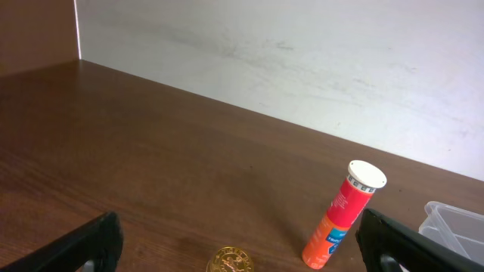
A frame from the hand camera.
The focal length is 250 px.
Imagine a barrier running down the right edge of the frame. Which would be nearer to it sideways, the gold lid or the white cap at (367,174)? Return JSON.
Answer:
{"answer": "the white cap"}
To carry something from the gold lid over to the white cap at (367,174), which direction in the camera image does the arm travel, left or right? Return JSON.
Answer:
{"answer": "right"}
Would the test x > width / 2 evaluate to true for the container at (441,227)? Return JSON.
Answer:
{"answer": "yes"}
